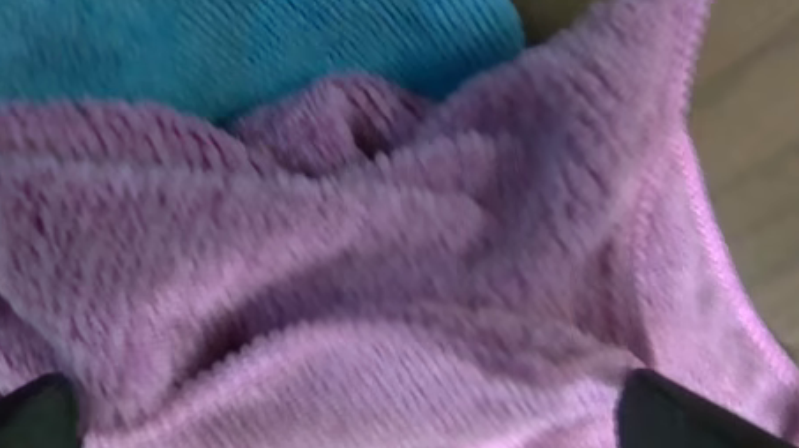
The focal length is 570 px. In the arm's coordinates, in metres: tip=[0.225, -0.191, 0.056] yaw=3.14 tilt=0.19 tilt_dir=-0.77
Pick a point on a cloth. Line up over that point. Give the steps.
Cloth: pixel (350, 295)
Spot straight below the gripper: (342, 394)
Error right in the image ≈ 0.001 m
Error up in the image ≈ 0.018 m
Image right, in the arm's axes = (cos(yaw), sin(yaw)) = (cos(3.14), sin(3.14)) = (-1.000, 0.002)
Image up, in the arm's axes = (-sin(yaw), cos(yaw)) = (-0.002, -1.000)
Move = error right × image right + error up × image up = 0.001 × (-1.000, 0.002) + 0.018 × (-0.002, -1.000) = (-0.001, -0.018) m
Goal = tip + move = (0.225, -0.191) + (-0.001, -0.018) = (0.224, -0.209) m
Length of the move = √((-0.001)² + (-0.018)²) = 0.018 m
Lined up to begin with (within 0.02 m)? 0.018 < 0.02, so yes
